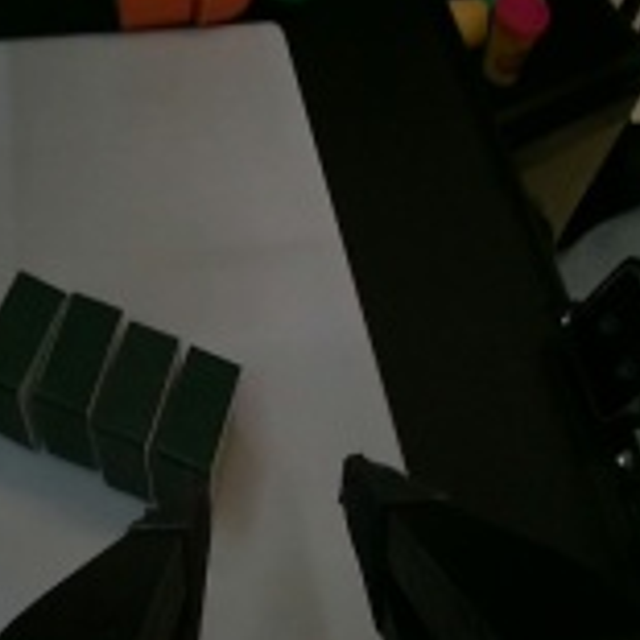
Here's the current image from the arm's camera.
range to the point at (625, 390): 11 in
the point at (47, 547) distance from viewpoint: 9 in
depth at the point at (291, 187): 13 in
